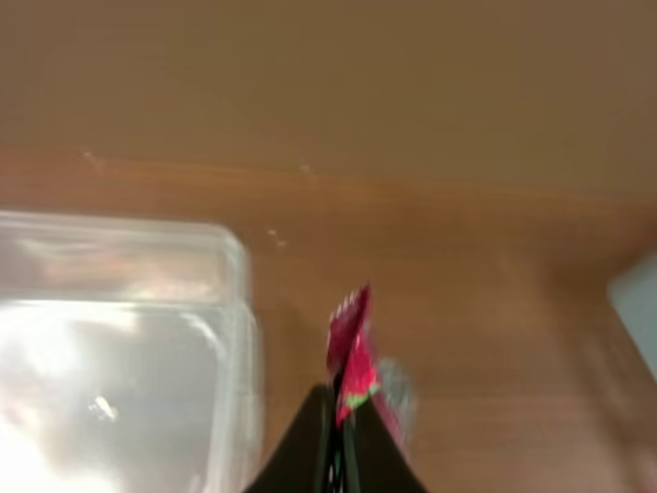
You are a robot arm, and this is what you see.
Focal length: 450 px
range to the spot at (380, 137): 43cm
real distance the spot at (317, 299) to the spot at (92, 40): 27cm
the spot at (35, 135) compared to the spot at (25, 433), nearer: The spot at (25, 433)
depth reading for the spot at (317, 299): 40cm
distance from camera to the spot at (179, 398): 33cm
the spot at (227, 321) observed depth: 36cm
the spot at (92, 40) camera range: 34cm
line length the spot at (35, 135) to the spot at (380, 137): 32cm
